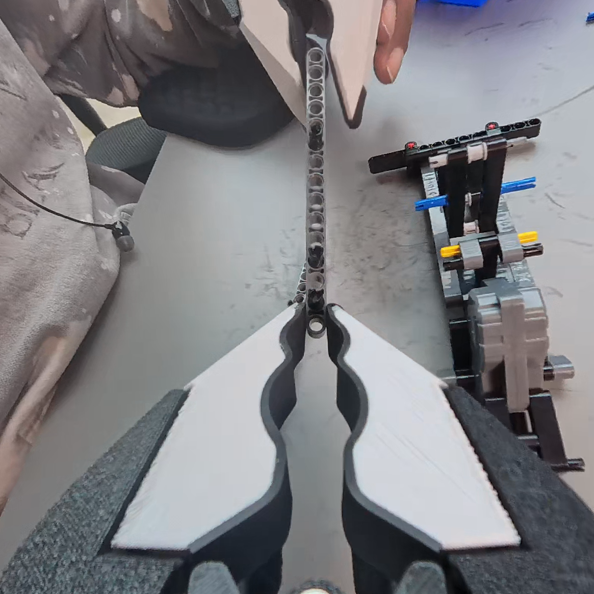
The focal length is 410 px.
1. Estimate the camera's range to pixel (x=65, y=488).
Roughly 227mm
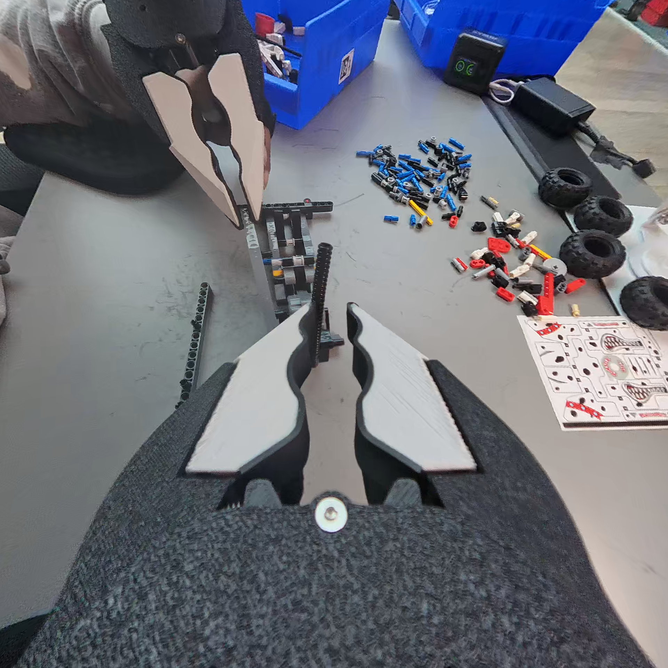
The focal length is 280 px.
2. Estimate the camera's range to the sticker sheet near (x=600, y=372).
Roughly 254mm
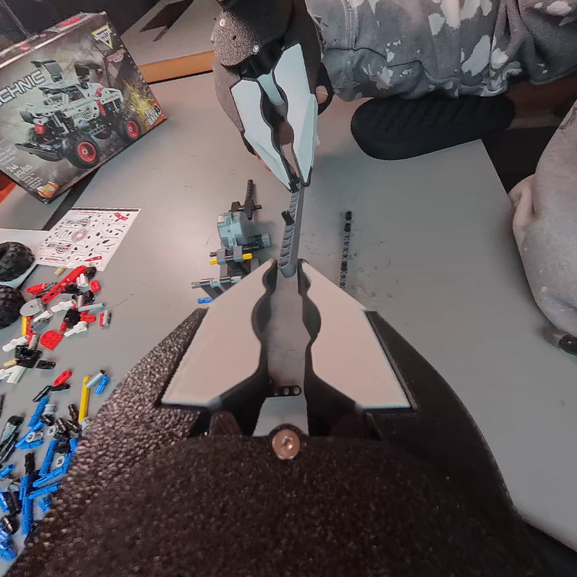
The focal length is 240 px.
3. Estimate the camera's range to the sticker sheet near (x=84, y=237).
Roughly 339mm
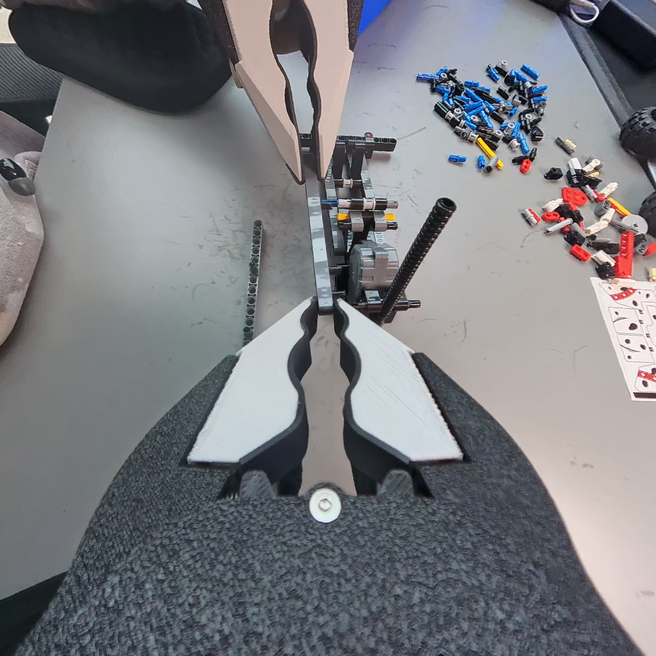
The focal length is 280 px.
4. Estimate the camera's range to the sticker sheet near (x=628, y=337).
Roughly 230mm
